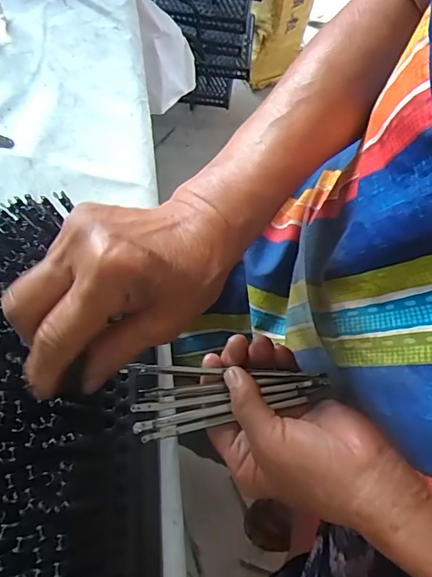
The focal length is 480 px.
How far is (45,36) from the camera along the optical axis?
567 millimetres

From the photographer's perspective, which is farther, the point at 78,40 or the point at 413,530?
the point at 78,40

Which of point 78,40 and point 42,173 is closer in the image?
point 42,173

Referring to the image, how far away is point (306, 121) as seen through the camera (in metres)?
0.276

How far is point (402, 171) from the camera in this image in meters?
0.206

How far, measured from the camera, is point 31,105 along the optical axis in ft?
1.710

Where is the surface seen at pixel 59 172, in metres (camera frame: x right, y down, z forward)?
(-0.165, -0.123, 0.492)

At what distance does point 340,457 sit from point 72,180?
369 mm

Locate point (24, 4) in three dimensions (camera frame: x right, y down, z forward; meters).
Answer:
(-0.251, -0.372, 0.592)

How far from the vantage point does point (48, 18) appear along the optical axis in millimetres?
582

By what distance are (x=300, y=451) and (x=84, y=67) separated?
19.32 inches

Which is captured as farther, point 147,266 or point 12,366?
point 12,366

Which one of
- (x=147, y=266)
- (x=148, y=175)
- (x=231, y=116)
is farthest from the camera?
(x=231, y=116)

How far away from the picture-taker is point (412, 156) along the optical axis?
19.6cm

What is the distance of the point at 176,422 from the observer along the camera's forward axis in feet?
1.046

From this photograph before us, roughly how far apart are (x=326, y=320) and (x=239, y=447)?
9.9 cm

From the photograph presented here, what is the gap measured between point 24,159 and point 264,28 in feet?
2.689

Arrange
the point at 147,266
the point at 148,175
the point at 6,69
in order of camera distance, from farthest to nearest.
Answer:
the point at 6,69 → the point at 148,175 → the point at 147,266

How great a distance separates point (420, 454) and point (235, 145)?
7.53 inches

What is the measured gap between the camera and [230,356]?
1.063 ft

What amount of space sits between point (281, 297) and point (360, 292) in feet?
0.503

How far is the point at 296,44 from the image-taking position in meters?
1.161

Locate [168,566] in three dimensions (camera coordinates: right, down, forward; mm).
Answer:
(-36, 207, 377)
